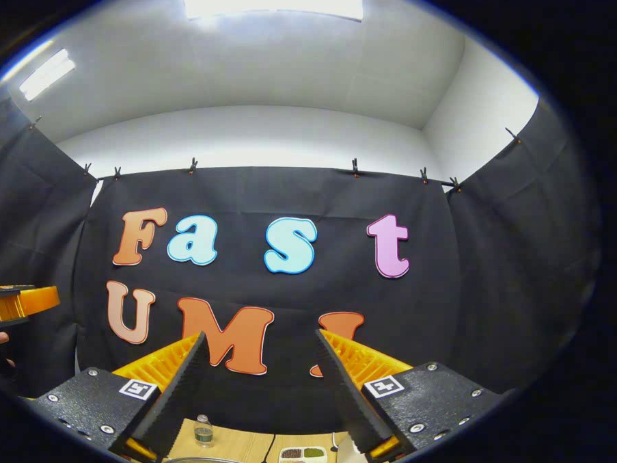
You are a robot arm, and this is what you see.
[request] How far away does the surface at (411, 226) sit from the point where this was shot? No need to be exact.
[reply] ~64 cm
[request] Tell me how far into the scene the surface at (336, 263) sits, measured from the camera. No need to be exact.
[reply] ~56 cm
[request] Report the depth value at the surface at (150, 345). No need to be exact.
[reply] ~41 cm
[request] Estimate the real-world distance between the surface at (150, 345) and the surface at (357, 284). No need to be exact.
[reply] ~61 cm
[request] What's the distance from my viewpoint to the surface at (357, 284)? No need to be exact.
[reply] ~55 cm
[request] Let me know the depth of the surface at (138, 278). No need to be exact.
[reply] ~47 cm
